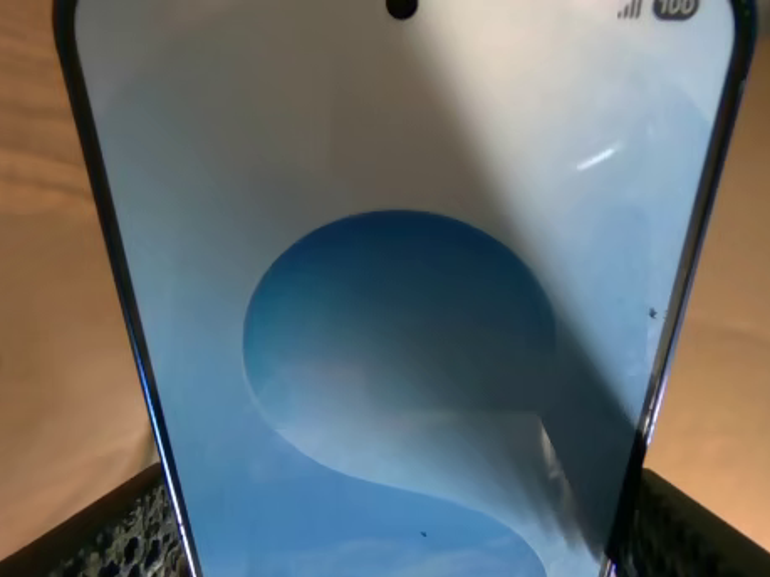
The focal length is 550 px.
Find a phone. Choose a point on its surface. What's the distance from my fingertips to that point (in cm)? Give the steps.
Where the fingertips would meet: at (400, 496), depth ≈ 9.5 cm
Phone: at (405, 176), depth ≈ 7.3 cm
Forward = object depth - fingertip depth = 7.3 - 9.5 = -2.2 cm
Right of the fingertips ≈ 0.1 cm
Down from the fingertips ≈ -5.1 cm
Straight-line distance = sqrt(forward^2 + right^2 + down^2) = sqrt((-2.2)^2 + 0.1^2 + (-5.1)^2) = 5.6 cm
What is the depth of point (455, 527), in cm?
9.7
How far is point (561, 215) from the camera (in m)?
0.076
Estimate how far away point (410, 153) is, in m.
0.072
